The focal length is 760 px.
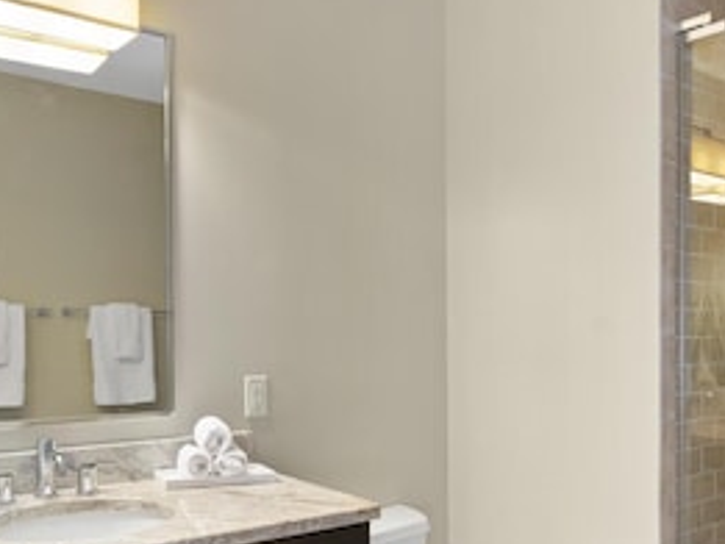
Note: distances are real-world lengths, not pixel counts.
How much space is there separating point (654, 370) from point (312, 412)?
923mm

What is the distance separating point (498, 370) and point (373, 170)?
0.75 m

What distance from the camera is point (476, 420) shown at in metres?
2.54

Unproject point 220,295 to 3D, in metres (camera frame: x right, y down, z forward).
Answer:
(-0.40, 0.07, 2.07)

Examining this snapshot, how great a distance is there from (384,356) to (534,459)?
1.78 feet

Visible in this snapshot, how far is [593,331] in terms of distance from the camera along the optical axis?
2261 millimetres

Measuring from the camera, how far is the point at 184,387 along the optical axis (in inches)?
77.5

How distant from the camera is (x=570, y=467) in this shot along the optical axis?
89.8 inches

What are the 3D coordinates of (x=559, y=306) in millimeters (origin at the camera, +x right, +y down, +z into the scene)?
(559, 111, 2347)

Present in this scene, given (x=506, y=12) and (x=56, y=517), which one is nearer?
(x=56, y=517)

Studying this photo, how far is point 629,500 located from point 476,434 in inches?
20.9

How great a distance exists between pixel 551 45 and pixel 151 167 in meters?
1.25

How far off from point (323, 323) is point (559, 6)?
1154 mm

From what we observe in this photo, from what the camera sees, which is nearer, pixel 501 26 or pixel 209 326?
pixel 209 326

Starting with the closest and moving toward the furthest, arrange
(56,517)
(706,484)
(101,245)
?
(56,517), (101,245), (706,484)

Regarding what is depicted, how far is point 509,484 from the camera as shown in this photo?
7.96ft

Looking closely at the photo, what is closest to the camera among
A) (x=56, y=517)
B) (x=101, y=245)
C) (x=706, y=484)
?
(x=56, y=517)

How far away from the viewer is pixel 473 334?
101 inches

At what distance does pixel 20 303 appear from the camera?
173 cm

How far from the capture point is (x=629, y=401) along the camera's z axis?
2.16m

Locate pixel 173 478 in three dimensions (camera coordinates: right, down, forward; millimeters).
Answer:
(-461, 502, 1767)

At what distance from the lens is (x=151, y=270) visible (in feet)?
6.37

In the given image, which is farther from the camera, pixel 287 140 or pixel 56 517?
pixel 287 140
